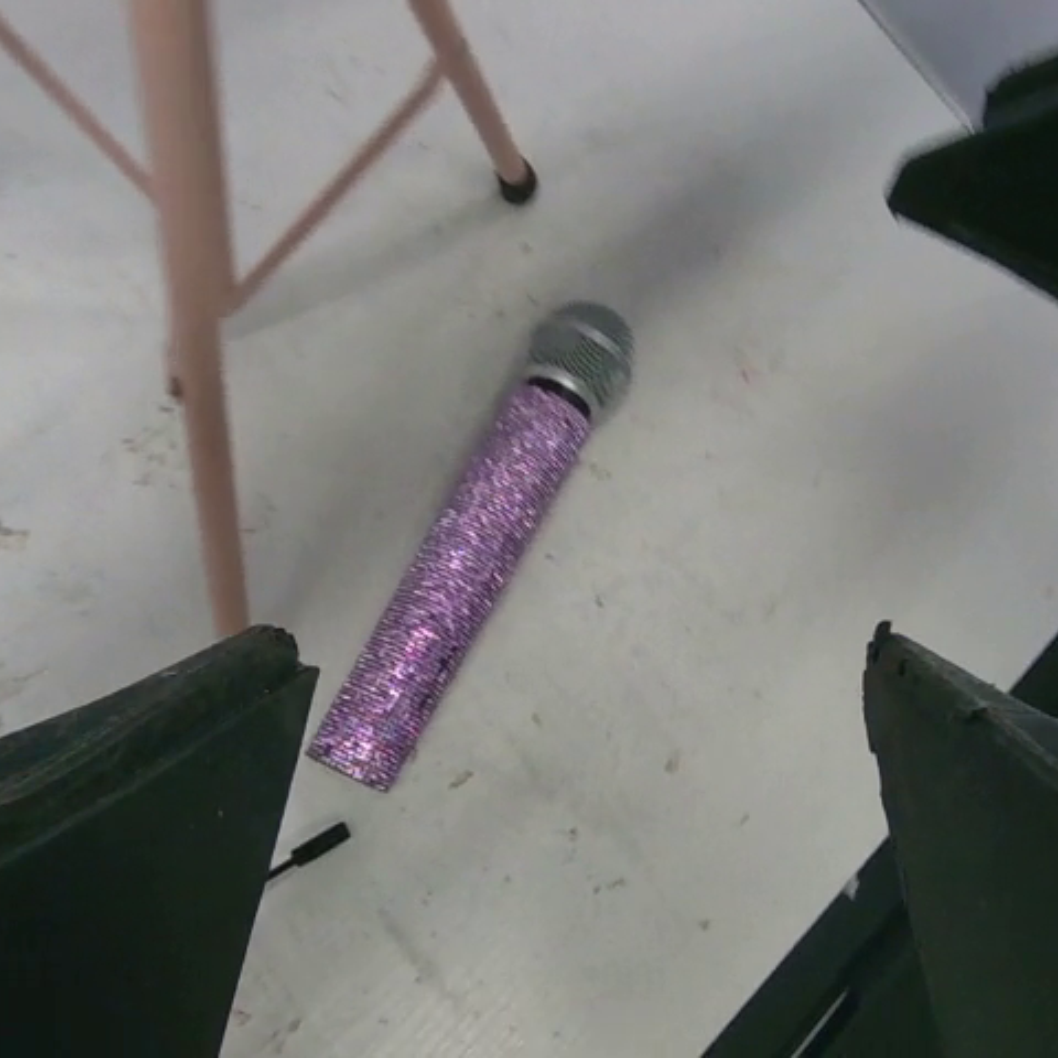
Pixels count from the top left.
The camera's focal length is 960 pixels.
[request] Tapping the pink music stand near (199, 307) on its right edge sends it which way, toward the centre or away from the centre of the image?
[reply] away from the centre
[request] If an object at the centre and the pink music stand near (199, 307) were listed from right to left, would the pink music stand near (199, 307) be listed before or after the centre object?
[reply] after
